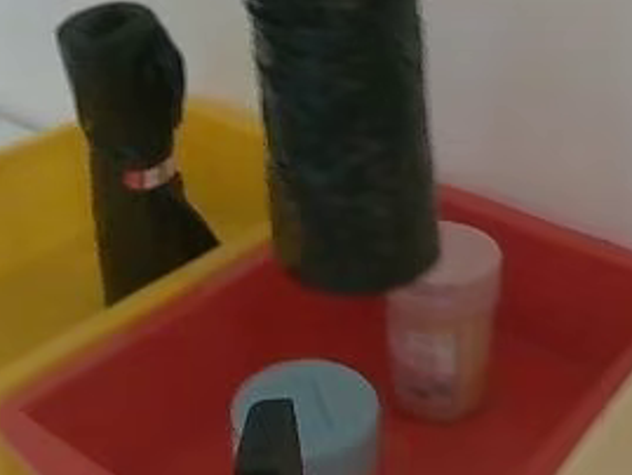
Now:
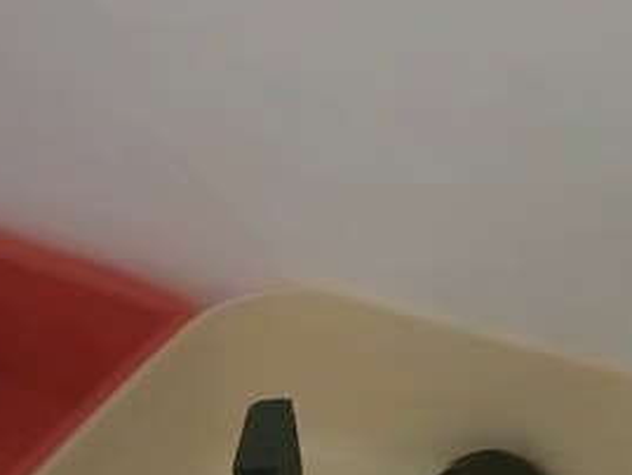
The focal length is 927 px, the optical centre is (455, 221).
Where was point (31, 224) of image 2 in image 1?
[538, 207]
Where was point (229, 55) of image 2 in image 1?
out of view
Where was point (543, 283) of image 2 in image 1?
out of view
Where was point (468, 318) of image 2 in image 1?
out of view
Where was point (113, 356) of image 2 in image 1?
[617, 322]
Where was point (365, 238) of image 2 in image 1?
out of view
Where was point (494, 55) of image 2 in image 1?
out of view
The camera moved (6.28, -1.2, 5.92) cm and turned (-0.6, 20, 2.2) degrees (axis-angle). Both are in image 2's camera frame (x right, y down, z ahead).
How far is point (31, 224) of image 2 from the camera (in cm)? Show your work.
In image 1: (538, 207)
Lens distortion: small
With the camera's turn undone = (538, 207) rotated by (0.6, -20, -2.2) degrees = (208, 200)
Parallax in x = 208 - 31 = 177 px
Pixels from centre = 208 - 455 = -247 px
Depth = (focal length * move right - pixels from centre * move ahead) / parallax = (927 * 6.28 - (-247) * 5.92) / 177 = (5821.56 - (-1462.24)) / 177 = 7283.8 / 177 = 41.2 cm
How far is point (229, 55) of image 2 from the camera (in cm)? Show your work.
In image 1: out of view, so can't triangulate
Depth by eye: about 34.8 cm
